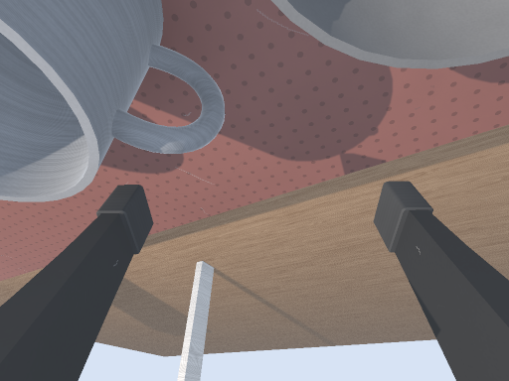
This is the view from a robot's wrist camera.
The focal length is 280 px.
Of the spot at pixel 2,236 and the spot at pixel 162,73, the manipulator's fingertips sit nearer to the spot at pixel 162,73.
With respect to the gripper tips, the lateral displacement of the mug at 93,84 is 47 millimeters to the left.
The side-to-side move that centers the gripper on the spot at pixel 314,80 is 29 millimeters to the right.
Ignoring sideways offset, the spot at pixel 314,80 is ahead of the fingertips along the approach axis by 73 millimeters.
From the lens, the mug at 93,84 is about 79 millimeters away.
